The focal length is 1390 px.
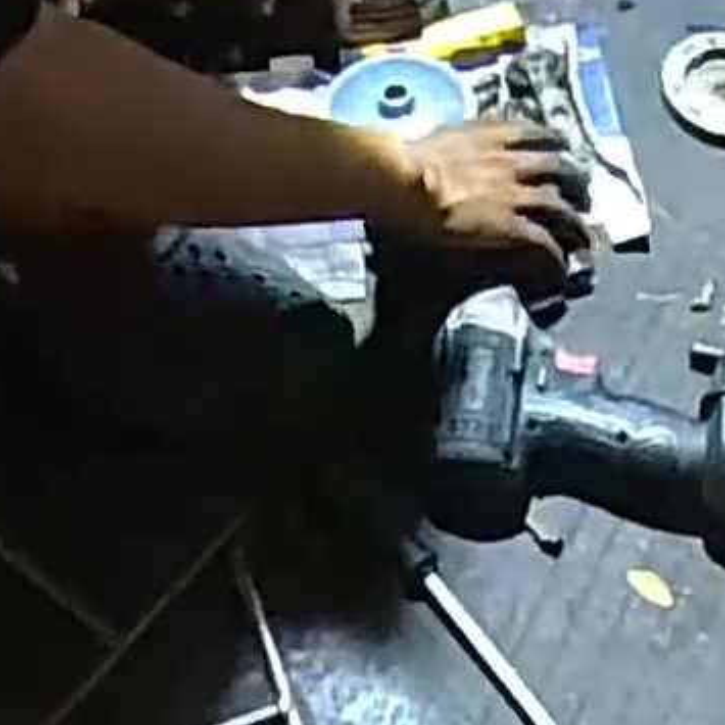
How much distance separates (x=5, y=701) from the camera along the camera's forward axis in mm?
738

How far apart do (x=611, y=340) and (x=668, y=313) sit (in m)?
0.040

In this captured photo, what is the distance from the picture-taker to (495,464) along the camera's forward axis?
29.75 inches

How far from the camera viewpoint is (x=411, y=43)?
944 mm

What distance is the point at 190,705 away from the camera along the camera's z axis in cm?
73.3

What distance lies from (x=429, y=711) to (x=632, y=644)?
0.386ft

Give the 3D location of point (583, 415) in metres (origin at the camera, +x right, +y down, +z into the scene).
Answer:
(0.123, 0.029, 0.768)

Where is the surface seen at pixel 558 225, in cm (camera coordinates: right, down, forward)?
(11.8, -8.2, 83.0)

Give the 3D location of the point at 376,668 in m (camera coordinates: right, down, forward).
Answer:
(0.008, 0.163, 0.745)

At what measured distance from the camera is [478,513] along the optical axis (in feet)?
2.548

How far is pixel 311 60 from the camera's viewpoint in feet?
3.071

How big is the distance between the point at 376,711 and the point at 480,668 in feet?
0.197

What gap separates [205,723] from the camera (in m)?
0.729

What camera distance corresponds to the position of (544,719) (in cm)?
73.1

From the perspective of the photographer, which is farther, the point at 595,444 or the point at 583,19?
the point at 583,19

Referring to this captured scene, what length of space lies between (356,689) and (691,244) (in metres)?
0.360

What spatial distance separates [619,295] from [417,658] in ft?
0.870

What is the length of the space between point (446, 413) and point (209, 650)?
0.178 m

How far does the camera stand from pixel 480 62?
94.3cm
